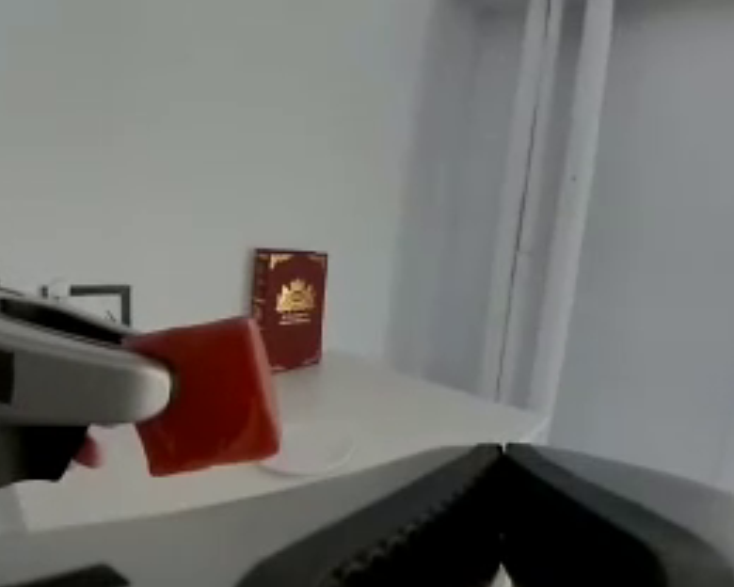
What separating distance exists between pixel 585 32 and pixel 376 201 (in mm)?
837

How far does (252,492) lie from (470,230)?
1191mm

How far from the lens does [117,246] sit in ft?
2.562

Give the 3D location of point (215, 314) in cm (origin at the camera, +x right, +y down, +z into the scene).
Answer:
(-32.5, 4.8, 95.4)

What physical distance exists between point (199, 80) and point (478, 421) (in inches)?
34.46

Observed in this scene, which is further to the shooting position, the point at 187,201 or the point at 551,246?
the point at 551,246

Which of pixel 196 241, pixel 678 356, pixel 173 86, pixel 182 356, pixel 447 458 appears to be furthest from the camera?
pixel 678 356

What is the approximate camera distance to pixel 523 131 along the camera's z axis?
1.178 meters

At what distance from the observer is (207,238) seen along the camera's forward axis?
90.7 centimetres

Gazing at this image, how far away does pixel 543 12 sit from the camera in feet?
3.614

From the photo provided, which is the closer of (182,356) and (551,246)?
(182,356)

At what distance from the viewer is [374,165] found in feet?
3.957

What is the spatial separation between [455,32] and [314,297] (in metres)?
1.060

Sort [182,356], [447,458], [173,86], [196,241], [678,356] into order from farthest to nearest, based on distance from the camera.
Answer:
[678,356], [196,241], [173,86], [182,356], [447,458]

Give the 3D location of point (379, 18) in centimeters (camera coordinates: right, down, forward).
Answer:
(-0.4, -77.4, 108.5)

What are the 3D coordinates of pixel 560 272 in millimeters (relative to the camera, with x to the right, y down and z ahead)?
(544, -53, 1126)

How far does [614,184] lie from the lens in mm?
1156

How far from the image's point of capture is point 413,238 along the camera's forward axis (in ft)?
4.576

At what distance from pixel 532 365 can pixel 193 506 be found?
99.6 centimetres

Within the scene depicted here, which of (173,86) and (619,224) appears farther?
(619,224)

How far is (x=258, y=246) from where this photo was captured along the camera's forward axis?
0.998m

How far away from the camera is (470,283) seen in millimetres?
1532

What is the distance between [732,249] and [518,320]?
70.1cm
